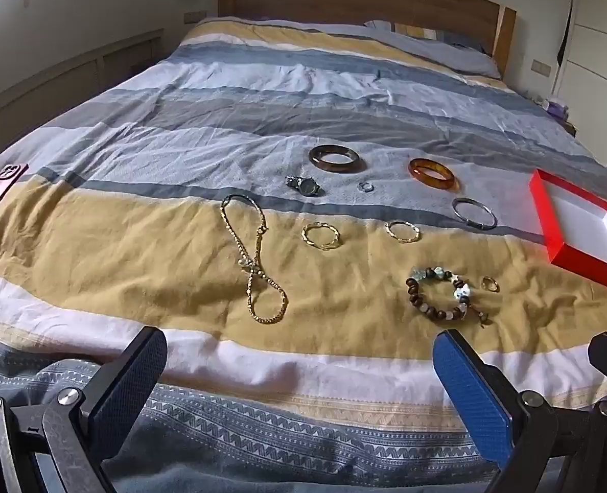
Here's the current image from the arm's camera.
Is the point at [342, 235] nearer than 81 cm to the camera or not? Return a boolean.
True

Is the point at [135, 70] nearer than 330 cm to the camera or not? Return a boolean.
True

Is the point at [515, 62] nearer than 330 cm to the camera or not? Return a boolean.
True

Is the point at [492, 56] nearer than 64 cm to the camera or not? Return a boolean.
False

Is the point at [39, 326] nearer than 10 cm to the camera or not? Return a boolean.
False

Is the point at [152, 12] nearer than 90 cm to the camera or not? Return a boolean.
False

